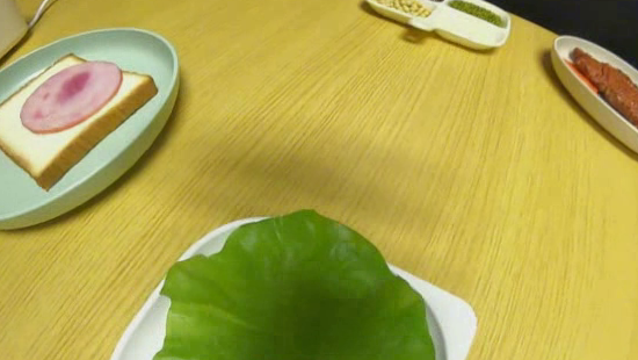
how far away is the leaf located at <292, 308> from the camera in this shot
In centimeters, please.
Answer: about 14.4 cm
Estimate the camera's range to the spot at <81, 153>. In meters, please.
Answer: about 0.203 m
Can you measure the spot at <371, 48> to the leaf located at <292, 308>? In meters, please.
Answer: about 0.269 m
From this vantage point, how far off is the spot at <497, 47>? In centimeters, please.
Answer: about 32.3 cm
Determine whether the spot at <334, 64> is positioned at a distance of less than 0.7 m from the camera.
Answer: yes
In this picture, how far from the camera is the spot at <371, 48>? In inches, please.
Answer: about 12.6 in
